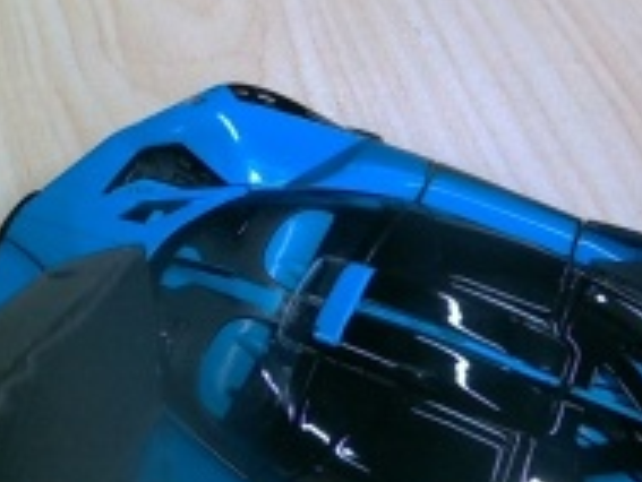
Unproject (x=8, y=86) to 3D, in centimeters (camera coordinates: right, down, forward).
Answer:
(-6.4, -3.2, 16.3)

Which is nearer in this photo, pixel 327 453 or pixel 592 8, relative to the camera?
pixel 327 453

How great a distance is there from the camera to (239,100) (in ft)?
0.396

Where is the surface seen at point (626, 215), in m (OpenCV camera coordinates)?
(0.057, -0.005, 0.131)

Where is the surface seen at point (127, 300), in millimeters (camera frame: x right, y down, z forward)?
(-20, 6, 82)

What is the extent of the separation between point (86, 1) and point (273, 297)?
4.24 inches

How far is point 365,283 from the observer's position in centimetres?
8.8

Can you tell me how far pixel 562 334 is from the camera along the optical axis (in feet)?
0.281

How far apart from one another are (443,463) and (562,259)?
0.032m

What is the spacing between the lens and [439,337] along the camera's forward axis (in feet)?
0.276

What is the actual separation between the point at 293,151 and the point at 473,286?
0.038 meters

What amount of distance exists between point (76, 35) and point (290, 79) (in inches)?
1.93

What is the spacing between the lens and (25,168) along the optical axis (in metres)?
0.152

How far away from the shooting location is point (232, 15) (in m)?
0.166

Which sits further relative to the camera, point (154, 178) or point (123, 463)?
point (154, 178)

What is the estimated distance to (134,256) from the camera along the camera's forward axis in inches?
3.31

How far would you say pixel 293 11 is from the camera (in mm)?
164

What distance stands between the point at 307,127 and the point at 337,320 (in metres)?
0.041

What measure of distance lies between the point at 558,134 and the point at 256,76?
6.3cm

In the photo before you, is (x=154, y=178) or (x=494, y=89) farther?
(x=494, y=89)

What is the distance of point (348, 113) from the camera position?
5.89 inches

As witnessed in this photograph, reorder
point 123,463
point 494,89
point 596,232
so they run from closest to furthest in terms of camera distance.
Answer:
point 123,463 < point 596,232 < point 494,89

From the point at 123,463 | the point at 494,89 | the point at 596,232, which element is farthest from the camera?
the point at 494,89
